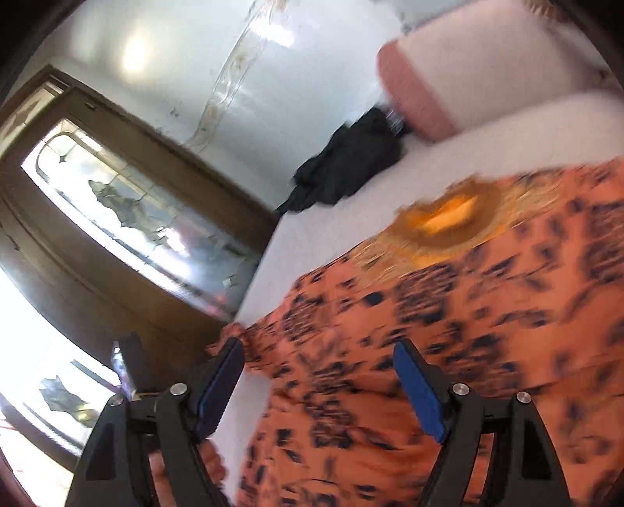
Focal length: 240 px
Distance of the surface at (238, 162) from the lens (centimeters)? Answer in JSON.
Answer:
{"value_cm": 103.7}
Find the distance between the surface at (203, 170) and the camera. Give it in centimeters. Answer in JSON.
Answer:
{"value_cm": 97.0}
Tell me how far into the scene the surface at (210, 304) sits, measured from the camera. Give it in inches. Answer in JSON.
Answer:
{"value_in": 35.9}
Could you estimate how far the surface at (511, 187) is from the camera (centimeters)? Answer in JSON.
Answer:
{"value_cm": 15.8}
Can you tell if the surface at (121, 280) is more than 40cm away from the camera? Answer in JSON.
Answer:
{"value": true}
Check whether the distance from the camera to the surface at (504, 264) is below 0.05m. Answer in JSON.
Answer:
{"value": false}
